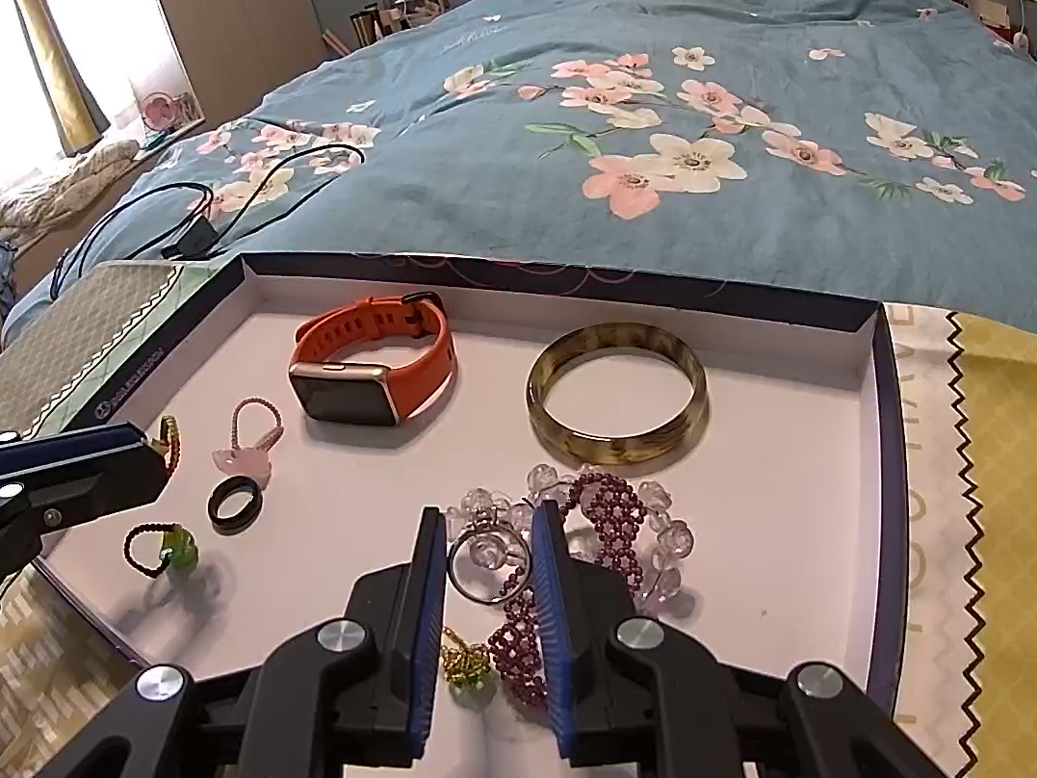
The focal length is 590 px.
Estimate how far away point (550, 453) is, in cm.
19.0
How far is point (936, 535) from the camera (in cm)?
13.3
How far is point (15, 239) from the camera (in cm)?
155.7
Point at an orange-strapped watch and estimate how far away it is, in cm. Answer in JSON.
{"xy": [361, 393], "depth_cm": 20.6}
